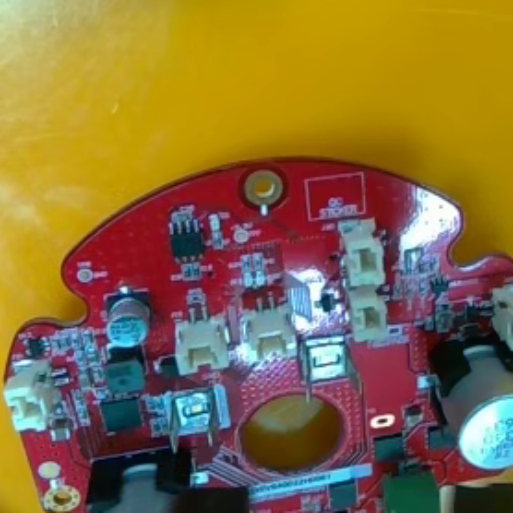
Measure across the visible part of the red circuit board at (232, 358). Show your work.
Actual size: about 7.1 cm
Opposite edges: (22, 329), (431, 387)
Apparent size = sqrt((431 - 22)^2 + (387 - 329)^2) = 413 px
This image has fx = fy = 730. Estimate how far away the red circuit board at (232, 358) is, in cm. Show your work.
Depth = focal length * actual size / apparent size = 730 * 7.1 / 413 = 12.5 cm
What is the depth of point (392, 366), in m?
0.130
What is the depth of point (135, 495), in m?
0.119
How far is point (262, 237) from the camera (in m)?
0.118
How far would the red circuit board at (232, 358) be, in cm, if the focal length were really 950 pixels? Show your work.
Depth = focal length * actual size / apparent size = 950 * 7.1 / 413 = 16.3 cm
